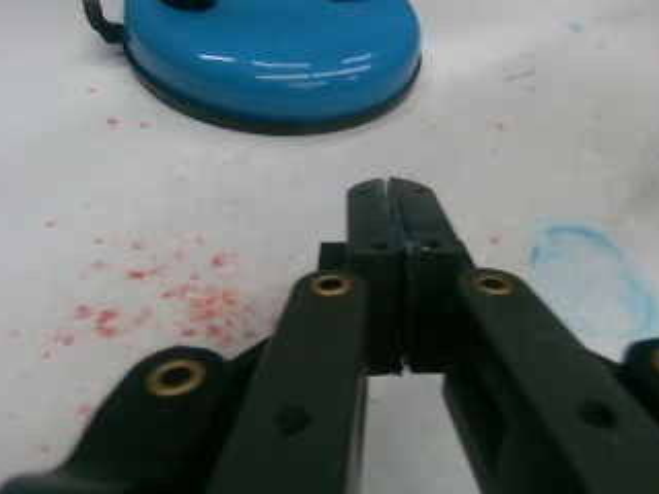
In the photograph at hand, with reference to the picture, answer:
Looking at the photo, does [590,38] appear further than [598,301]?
Yes

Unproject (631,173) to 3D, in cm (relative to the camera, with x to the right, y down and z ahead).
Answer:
(13.8, -3.4, 19.4)

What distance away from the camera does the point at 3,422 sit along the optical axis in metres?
0.116

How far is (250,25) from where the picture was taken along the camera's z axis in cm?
19.6

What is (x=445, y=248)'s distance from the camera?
8.1 centimetres

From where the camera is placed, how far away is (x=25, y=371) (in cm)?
12.4

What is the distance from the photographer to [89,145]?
0.177 metres

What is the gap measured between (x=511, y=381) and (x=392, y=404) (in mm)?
73

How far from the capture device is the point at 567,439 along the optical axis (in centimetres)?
4.6

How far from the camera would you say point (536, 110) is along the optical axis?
8.61 inches

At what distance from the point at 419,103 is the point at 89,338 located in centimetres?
16.7

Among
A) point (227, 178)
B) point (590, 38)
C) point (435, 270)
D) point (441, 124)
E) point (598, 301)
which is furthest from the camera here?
point (590, 38)

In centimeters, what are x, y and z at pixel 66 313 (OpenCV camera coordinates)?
(-7.6, 1.9, 13.5)

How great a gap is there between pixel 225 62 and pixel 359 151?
63 mm

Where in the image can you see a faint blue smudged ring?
(596, 272)

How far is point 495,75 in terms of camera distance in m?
0.235

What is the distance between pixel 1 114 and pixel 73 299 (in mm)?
97

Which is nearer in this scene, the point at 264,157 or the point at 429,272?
the point at 429,272
